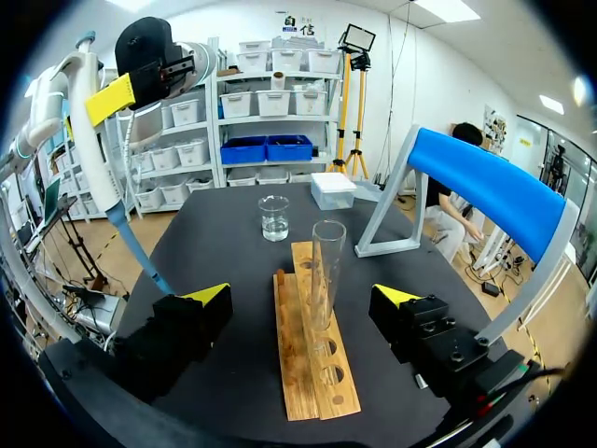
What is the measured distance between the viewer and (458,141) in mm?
187

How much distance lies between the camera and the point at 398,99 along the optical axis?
203.3 centimetres

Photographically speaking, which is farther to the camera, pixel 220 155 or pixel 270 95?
pixel 220 155

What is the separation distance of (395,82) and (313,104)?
54.98 inches

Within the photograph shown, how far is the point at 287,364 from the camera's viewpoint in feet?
0.642

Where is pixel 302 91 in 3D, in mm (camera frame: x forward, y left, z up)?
(1440, -3, 1077)

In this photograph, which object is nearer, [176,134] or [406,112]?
[176,134]

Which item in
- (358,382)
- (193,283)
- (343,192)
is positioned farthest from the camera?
(343,192)

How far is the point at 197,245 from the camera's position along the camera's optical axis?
1.336 ft

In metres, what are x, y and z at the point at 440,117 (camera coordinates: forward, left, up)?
(2.179, -2.135, 1.553)

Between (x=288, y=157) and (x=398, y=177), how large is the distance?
152.0cm

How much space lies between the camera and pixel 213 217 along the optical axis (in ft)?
1.660

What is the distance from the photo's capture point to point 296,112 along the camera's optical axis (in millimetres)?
1615

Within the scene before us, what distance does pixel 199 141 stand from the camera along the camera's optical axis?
1.616 meters

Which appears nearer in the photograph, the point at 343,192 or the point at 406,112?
the point at 343,192

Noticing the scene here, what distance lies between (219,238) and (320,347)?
0.355 meters

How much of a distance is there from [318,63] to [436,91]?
2.011 metres

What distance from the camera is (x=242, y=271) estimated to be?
1.156 feet

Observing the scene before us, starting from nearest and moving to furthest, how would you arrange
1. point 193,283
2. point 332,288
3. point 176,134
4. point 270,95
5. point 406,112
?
point 332,288, point 193,283, point 270,95, point 176,134, point 406,112

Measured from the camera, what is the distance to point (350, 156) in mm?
2009

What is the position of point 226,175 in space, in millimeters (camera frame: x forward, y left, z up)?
(1910, 791, 446)

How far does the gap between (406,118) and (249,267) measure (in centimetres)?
279.6

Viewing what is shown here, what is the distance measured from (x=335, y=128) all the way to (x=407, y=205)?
1.317 meters
